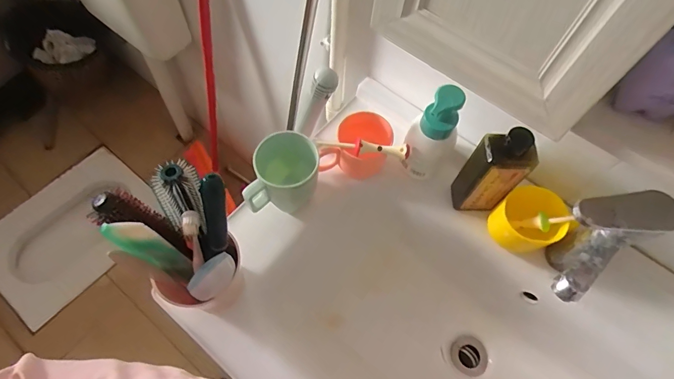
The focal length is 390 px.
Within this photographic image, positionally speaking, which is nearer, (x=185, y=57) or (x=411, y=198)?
(x=411, y=198)

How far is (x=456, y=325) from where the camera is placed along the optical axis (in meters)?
0.67

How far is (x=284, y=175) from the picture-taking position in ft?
1.92

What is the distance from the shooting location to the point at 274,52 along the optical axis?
1.01 metres

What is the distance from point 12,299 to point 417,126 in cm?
163.9

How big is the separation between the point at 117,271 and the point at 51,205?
0.34 metres

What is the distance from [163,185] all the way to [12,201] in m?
1.73

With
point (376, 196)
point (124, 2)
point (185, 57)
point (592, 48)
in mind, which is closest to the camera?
point (592, 48)

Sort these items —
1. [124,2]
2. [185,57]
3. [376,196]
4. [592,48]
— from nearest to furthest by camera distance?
[592,48] < [376,196] < [124,2] < [185,57]

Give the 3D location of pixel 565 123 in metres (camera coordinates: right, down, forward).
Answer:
(0.201, -0.058, 0.345)

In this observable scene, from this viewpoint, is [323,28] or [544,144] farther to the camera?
[323,28]

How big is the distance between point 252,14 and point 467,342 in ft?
2.58

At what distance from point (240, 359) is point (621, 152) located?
1.801ft

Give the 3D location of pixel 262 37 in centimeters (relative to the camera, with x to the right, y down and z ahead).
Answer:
(-18.0, -36.5, 94.2)

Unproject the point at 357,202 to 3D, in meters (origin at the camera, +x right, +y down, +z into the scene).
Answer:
(0.032, 0.020, 0.620)

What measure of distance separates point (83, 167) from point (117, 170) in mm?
112

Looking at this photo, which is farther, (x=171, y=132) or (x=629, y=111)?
(x=171, y=132)

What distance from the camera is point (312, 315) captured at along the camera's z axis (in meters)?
0.64

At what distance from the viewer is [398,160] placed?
608mm

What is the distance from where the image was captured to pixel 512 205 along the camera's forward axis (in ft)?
1.73

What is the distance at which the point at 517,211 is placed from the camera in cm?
53.0

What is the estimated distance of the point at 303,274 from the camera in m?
0.61

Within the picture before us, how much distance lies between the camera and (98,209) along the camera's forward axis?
0.37m
